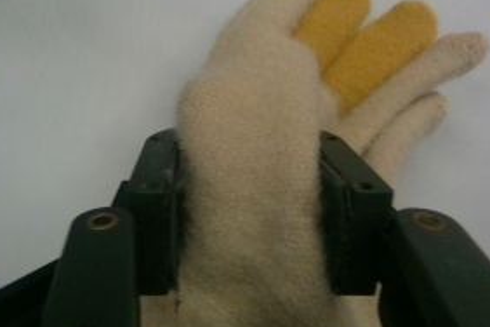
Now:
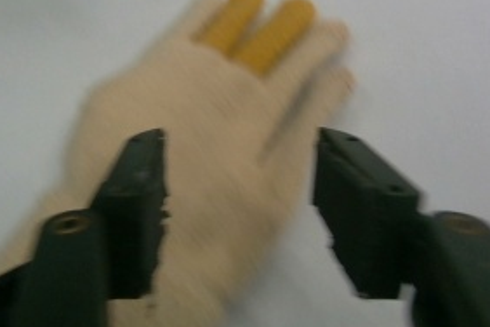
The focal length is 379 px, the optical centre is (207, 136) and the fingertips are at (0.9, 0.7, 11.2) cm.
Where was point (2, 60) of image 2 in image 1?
[5, 77]
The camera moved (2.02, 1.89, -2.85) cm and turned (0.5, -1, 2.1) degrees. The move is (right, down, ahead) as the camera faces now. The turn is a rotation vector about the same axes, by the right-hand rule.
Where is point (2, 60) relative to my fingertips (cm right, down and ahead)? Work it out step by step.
In image 1: (5, 77)
Lens distortion: small
Corrected for the turn = (5, 77) rotated by (-0.5, 1, -2.1) degrees = (12, 88)
Parallax in y = 88 - 60 = 28 px
Pixels from centre = 88 - 136 = -48 px
Depth = (focal length · move down - pixels from centre · move ahead) / parallax = (379 · 1.89 - (-48) · (-2.85)) / 28 = (716.31 - 136.8) / 28 = 579.51 / 28 = 20.7 cm
Right of the camera = (x - centre x) · depth / focal length = (2 - 207) · 20.7 / 379 = -11.2 cm
Down from the camera = (y - centre y) · depth / focal length = (60 - 136) · 20.7 / 379 = -4.2 cm
Offset = (right, down, depth) - fingertips = (-11.2, -4.2, 20.7) - (0.9, 0.7, 11.2) = (-12.1, -4.9, 9.5) cm
Would closing now pinch that exact spot? no
